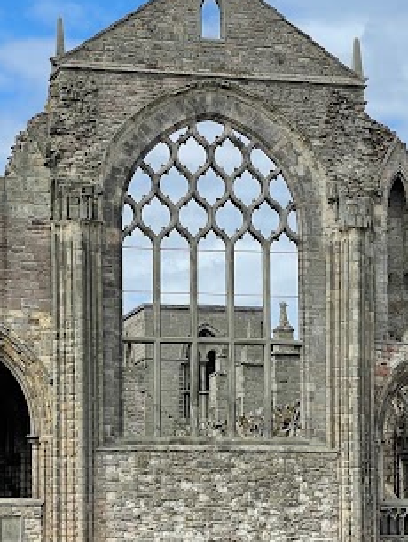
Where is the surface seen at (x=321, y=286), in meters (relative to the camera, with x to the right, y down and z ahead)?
(2.14, 0.27, 30.64)

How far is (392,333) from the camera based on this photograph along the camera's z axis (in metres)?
31.1

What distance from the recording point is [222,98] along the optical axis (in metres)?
30.9

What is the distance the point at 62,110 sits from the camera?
29.9m

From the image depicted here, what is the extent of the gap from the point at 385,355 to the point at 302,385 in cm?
167

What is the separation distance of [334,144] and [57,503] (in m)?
8.40

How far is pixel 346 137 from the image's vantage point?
31350 millimetres

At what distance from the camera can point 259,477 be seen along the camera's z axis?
29.6 m

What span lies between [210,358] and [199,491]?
12791 millimetres

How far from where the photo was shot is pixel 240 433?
33.2m

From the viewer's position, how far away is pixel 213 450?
96.9 ft

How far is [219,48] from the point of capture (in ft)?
102

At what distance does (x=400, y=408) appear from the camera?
3220 centimetres

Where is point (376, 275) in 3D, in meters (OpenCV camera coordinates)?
(3.17, 0.08, 31.03)

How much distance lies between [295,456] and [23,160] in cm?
706

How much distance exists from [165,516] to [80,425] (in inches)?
85.9

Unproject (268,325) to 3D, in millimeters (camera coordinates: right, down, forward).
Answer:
(1150, 961, 30031)

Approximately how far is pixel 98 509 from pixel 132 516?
0.60 m
